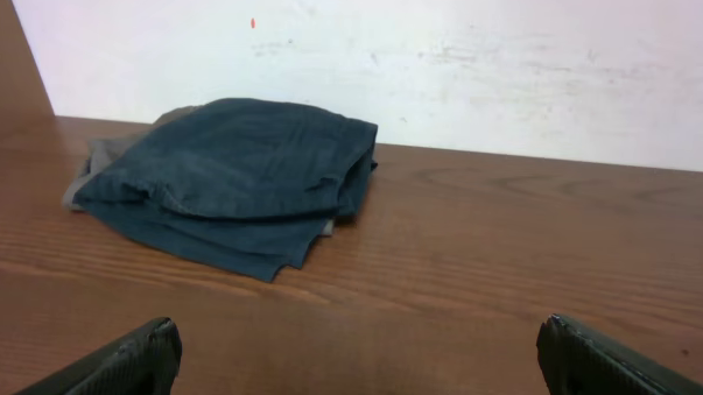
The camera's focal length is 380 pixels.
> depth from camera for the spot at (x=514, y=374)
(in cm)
26.5cm
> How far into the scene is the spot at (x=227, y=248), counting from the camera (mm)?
349mm
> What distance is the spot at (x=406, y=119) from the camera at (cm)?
57.1cm
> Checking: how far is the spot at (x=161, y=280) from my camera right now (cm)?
32.7cm
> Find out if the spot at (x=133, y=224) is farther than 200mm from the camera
yep
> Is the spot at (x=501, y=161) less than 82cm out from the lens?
yep
